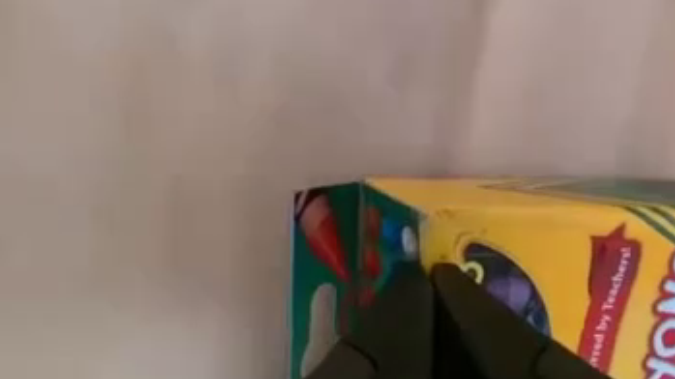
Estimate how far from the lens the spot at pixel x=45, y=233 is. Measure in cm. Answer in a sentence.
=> The distance between the lens and the spot at pixel x=45, y=233 is 12.4 centimetres.
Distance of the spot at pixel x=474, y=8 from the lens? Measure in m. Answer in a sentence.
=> The spot at pixel x=474, y=8 lies at roughly 0.139 metres from the camera.
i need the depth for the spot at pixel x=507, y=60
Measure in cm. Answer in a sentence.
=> Looking through the camera, the spot at pixel x=507, y=60 is about 14.3 centimetres away.
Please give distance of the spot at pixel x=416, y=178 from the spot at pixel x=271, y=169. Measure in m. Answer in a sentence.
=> The vector from the spot at pixel x=416, y=178 to the spot at pixel x=271, y=169 has a length of 0.032 metres.
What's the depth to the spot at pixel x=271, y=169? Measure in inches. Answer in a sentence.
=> From the lens, the spot at pixel x=271, y=169 is about 5.2 inches away.
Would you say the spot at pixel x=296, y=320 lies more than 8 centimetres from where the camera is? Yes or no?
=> yes
